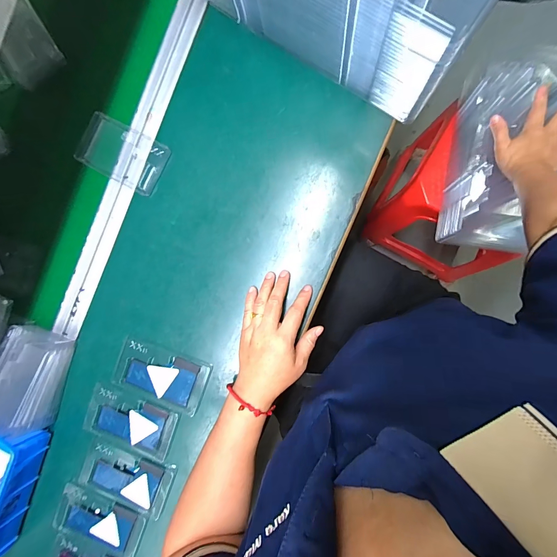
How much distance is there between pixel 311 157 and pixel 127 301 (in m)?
0.32

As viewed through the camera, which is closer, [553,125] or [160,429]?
[160,429]

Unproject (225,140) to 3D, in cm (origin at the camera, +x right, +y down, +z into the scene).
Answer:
(-7.1, -18.6, 41.1)

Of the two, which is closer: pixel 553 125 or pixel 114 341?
pixel 114 341

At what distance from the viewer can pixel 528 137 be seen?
490mm

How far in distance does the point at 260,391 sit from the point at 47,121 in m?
0.52

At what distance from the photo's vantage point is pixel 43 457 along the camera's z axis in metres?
0.44

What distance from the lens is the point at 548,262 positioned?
0.25 m

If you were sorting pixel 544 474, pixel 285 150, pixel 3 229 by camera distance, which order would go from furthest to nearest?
pixel 3 229, pixel 285 150, pixel 544 474

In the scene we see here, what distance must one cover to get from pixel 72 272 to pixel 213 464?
1.097 ft

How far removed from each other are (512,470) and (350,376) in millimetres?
173

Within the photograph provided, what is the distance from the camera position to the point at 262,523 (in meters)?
0.24

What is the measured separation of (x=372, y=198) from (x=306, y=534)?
3.294 ft

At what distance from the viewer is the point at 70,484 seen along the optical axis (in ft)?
1.41

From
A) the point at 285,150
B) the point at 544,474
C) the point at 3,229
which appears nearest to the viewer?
the point at 544,474

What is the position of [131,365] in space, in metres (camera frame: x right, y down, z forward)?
(-0.203, 0.121, 0.422)

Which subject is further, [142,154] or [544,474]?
[142,154]

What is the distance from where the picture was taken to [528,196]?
408 millimetres

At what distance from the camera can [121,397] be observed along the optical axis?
16.77 inches

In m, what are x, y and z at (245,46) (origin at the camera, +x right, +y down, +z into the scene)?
(-0.046, -0.320, 0.420)

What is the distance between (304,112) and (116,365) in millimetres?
428

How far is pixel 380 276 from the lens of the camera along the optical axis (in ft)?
1.74

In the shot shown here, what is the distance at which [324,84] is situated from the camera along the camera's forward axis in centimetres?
39.8
